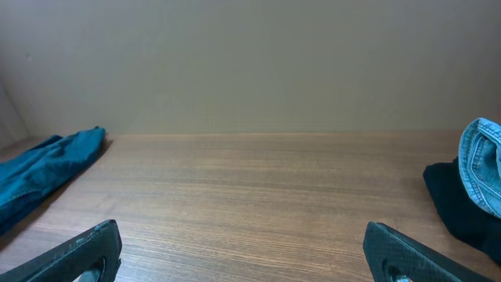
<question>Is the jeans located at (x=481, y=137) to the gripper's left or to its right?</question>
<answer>right</answer>
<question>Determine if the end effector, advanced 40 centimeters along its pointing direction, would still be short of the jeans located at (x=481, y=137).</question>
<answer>nope</answer>
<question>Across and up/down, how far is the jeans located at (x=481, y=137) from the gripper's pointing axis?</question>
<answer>right: 26.1 centimeters, down: 4.3 centimeters</answer>
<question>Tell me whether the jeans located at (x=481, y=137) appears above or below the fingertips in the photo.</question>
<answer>above</answer>
